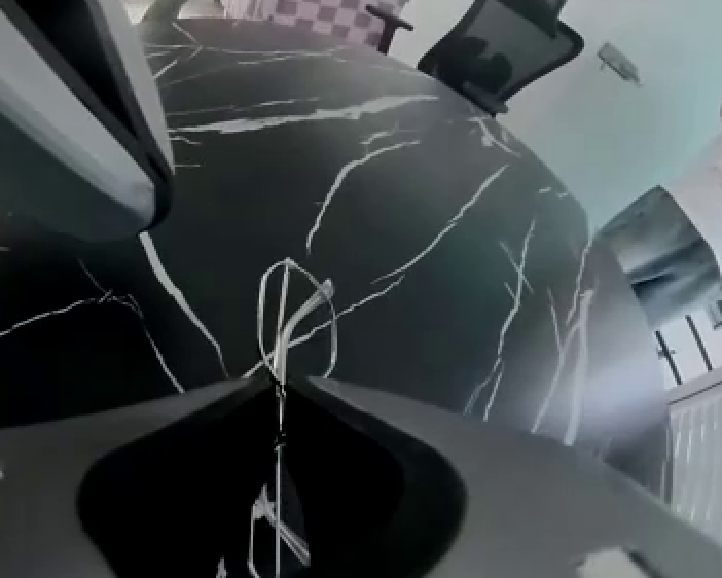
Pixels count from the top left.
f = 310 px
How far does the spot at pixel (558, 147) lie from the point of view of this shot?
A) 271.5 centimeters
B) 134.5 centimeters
B) 134.5 centimeters
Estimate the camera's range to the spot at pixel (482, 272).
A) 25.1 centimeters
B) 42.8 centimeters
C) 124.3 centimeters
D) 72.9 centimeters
A) 25.1 centimeters
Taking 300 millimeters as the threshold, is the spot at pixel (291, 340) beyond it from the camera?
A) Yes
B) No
B) No
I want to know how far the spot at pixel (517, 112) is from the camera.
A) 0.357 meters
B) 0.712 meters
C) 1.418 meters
C) 1.418 meters
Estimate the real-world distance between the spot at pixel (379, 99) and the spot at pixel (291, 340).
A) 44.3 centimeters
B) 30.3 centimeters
B) 30.3 centimeters
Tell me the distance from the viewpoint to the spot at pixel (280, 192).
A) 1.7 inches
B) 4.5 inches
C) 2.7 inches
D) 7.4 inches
D) 7.4 inches
